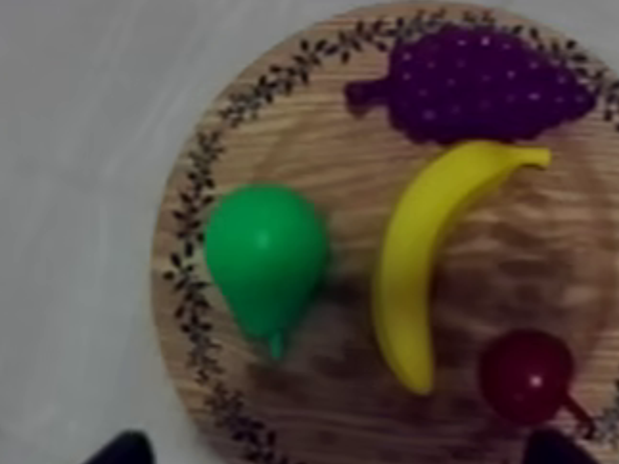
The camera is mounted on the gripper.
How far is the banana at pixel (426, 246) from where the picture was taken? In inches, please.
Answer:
Approximately 14.6 in
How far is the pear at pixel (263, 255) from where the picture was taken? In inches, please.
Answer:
Approximately 14.2 in
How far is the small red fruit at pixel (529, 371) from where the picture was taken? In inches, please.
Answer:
Approximately 13.7 in
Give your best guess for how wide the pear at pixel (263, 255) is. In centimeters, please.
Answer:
Approximately 6.4 cm
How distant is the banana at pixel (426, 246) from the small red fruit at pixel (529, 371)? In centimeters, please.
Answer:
Approximately 8.0 cm
